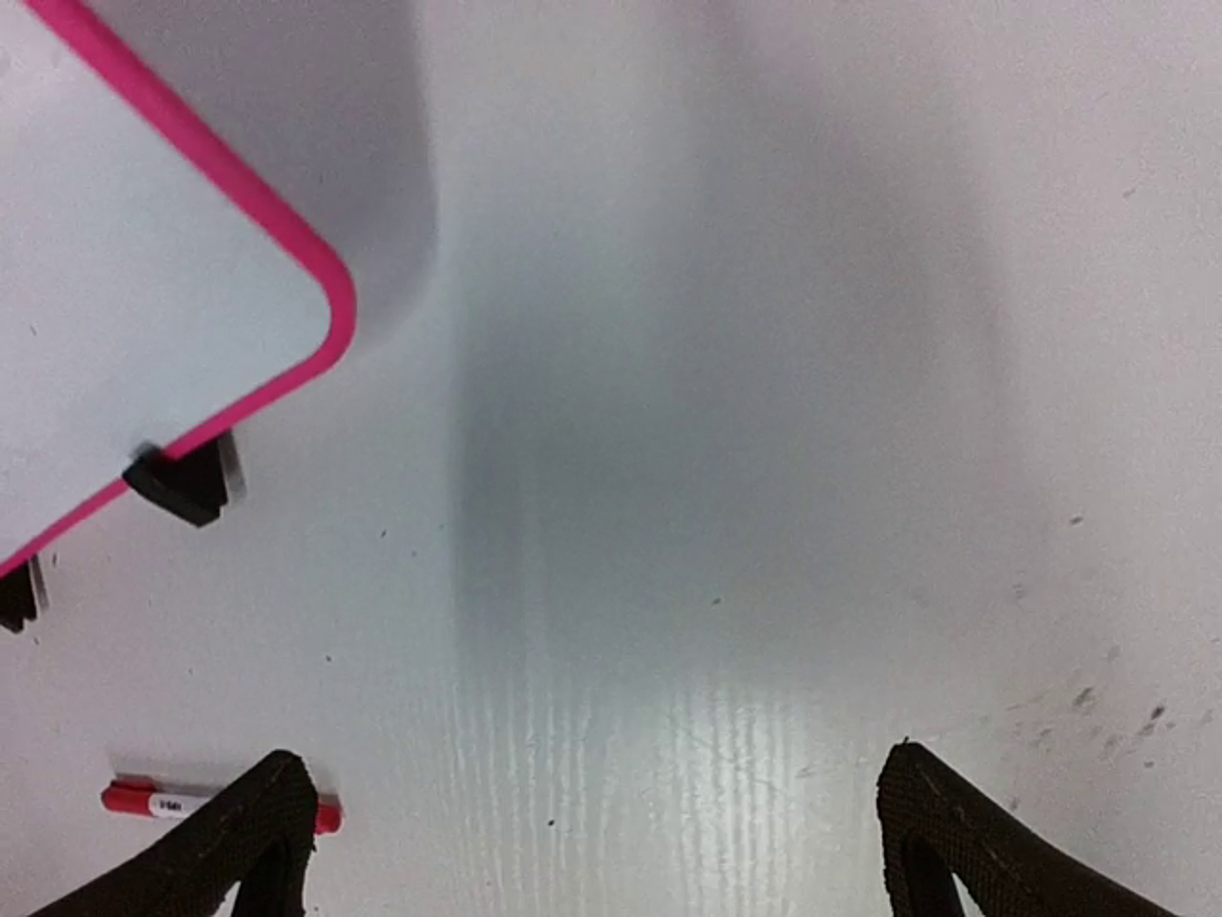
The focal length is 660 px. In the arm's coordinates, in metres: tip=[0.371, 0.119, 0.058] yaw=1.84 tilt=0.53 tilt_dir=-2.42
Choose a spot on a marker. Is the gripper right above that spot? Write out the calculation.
Marker: at (134, 797)
Going straight down, the gripper lands at: (671, 675)
Offset right in the image ≈ -0.223 m
Offset up in the image ≈ -0.090 m
Image right, in the arm's axes = (cos(yaw), sin(yaw)) = (cos(1.84), sin(1.84)) = (-0.266, 0.964)
Image up, in the arm's axes = (-sin(yaw), cos(yaw)) = (-0.964, -0.266)
Move = offset right * image right + offset up * image up = -0.223 * (-0.266, 0.964) + (-0.090) * (-0.964, -0.266) = (0.146, -0.191) m
Goal = tip + move = (0.371, 0.119) + (0.146, -0.191) = (0.517, -0.072) m
Distance to move = sqrt(0.146^2 + (-0.191)^2) = 0.240 m
Lined up (within 0.02 m)? 0.240 >= 0.02, so no
